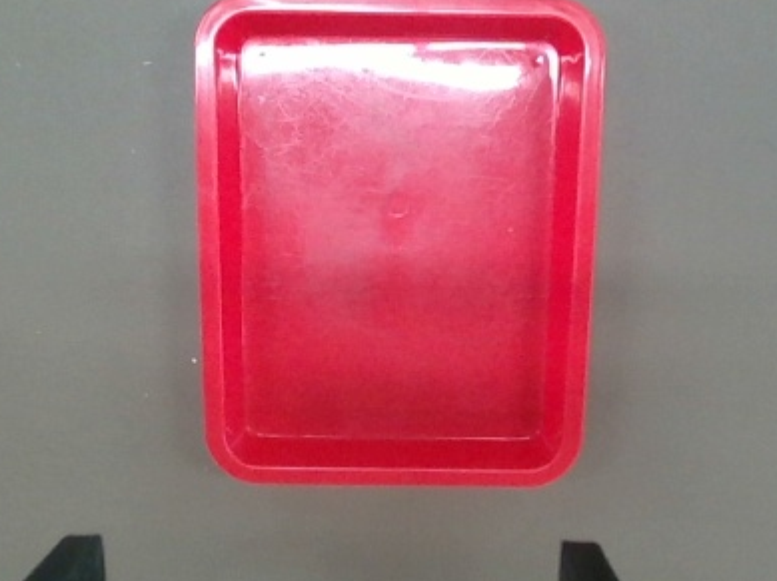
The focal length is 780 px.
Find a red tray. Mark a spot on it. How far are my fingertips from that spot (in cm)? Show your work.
Where the fingertips would meet: at (339, 558), depth ≈ 16.4 cm
Red tray: at (402, 240), depth ≈ 54.6 cm
Ahead = object depth − fingertip depth = 54.6 − 16.4 = 38.2 cm
Right of the fingertips ≈ 1.9 cm
Down from the fingertips ≈ -8.5 cm
Distance = √(ahead² + right² + down²) = √(38.2² + 1.9² + (-8.5)²) = 39.2 cm
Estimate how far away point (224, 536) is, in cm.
58.8
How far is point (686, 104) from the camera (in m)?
0.532
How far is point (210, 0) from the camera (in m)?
0.520
